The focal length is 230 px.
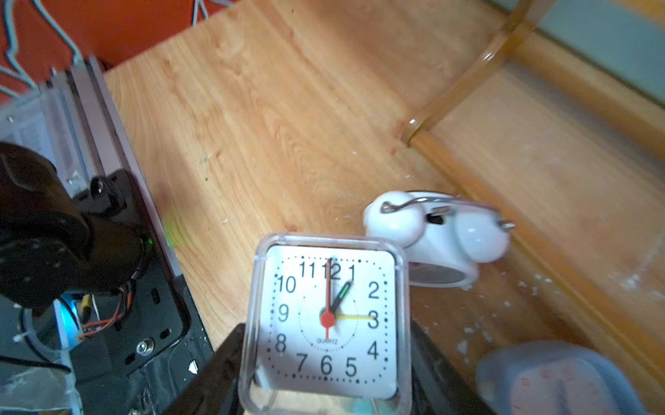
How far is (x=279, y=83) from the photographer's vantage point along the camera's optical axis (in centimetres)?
31.5

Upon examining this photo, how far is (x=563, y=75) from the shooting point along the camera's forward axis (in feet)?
0.853

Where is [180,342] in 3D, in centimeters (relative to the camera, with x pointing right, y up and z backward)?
(-13.9, -12.6, -22.3)

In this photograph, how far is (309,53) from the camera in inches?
12.86

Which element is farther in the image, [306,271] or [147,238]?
[147,238]

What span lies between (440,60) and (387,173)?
0.171 m

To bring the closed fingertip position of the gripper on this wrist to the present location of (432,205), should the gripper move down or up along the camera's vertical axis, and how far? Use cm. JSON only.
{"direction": "up", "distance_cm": 4.9}

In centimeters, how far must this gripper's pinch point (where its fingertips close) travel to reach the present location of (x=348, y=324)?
2.0

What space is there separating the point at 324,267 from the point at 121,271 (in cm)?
23.3

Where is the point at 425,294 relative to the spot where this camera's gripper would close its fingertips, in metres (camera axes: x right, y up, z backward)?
(0.094, -0.030, -0.125)

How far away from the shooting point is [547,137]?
0.258m

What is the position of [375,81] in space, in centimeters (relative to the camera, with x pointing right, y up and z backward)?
(6.6, 14.8, -30.4)

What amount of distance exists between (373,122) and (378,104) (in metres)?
0.026

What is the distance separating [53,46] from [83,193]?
0.796ft

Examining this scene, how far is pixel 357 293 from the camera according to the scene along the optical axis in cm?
8.3

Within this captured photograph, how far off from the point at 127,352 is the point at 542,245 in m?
0.387

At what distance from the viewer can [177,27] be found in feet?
1.295

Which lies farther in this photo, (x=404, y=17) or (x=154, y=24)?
(x=154, y=24)

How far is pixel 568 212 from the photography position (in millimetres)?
231

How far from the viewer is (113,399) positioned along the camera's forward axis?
0.688ft

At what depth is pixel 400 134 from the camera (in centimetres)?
27.6

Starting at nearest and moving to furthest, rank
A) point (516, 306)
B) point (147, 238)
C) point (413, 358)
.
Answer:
point (413, 358) < point (516, 306) < point (147, 238)

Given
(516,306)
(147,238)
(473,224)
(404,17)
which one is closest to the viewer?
(473,224)

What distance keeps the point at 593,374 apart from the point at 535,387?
1.70 inches

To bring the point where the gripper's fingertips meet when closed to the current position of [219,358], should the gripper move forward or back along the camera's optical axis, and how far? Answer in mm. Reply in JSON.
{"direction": "back", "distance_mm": 22}

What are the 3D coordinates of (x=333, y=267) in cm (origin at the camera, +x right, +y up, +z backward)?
(0.3, -2.3, -8.6)
